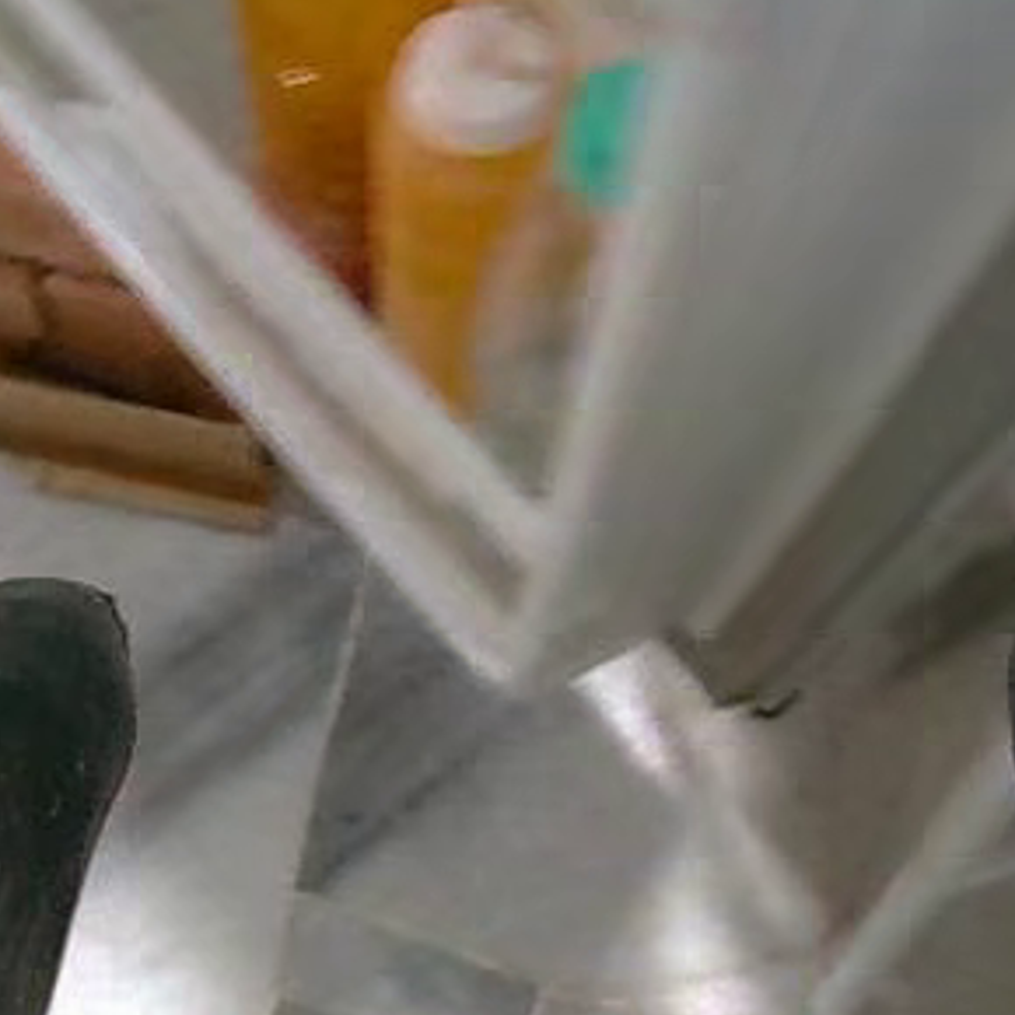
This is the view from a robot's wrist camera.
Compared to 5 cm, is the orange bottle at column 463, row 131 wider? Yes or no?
no
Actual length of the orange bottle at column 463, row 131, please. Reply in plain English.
About 10.3 cm.
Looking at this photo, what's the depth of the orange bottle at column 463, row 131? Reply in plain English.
The depth is 35.2 cm.
